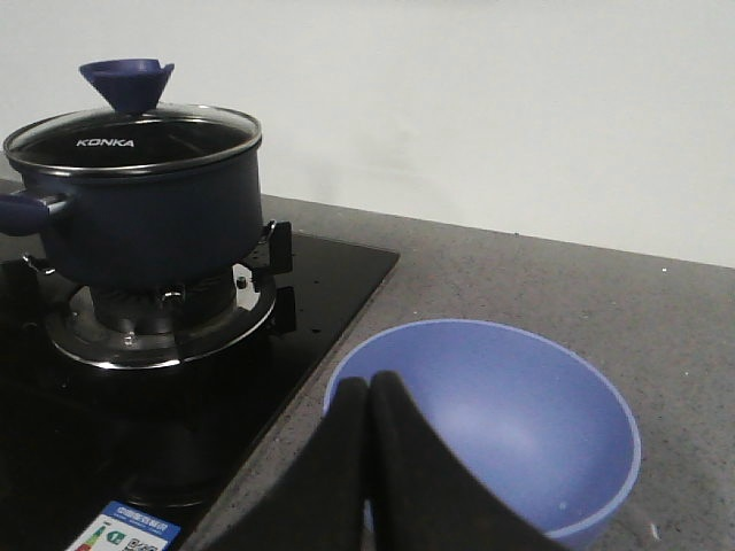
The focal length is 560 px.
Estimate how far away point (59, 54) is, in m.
0.736
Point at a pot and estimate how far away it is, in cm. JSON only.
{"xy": [139, 198], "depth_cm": 34.6}
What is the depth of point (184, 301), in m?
0.403
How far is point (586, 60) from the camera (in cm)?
54.2
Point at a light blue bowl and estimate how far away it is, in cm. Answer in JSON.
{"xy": [542, 429], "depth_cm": 32.1}
